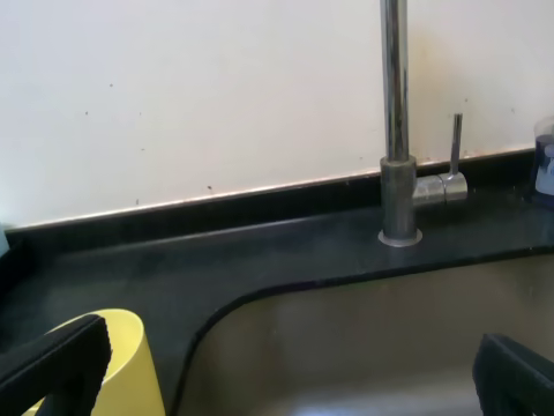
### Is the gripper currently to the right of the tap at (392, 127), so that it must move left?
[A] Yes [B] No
B

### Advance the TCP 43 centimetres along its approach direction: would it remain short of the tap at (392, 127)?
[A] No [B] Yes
A

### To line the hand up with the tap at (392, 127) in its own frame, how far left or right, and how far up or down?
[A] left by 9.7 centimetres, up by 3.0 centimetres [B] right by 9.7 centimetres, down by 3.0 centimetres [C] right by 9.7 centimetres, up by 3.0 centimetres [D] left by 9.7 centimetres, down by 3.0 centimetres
B

